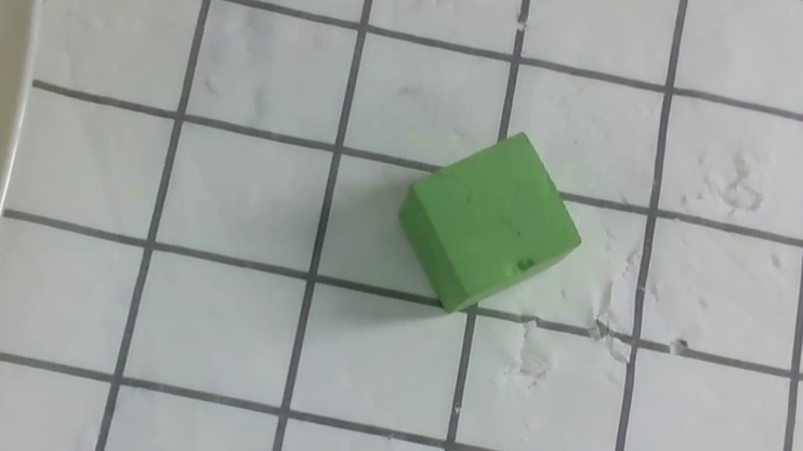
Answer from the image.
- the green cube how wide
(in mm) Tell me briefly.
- A grasp on the green cube requires a jaw opening of about 43mm.
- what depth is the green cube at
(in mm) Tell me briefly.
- In camera coordinates, the green cube has a depth of 255mm.
